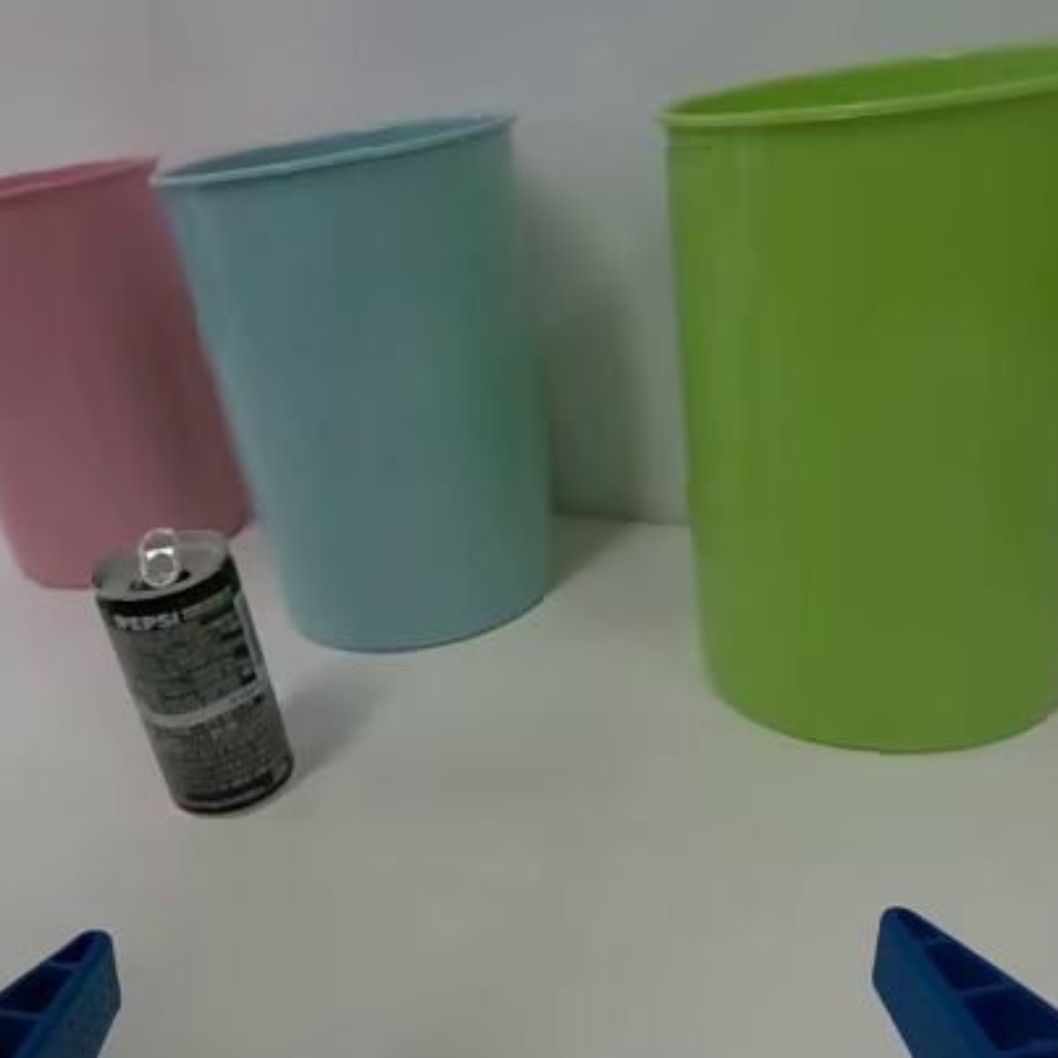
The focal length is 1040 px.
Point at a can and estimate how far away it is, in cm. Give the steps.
Location: (185, 636)
Edges: (149, 534), (241, 808)
Apparent size = √((241 - 149)² + (808 - 534)²) = 289 px
True size ≈ 11.3 cm
Distance = focal length × true size / apparent size = 1040 × 11.3 / 289 = 40.7 cm
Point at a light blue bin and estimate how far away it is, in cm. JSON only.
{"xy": [381, 384], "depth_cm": 44.2}
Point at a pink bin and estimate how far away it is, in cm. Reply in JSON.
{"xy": [66, 345], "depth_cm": 55.8}
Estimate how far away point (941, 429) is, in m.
0.320
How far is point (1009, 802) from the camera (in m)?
0.357
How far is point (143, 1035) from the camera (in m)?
0.323
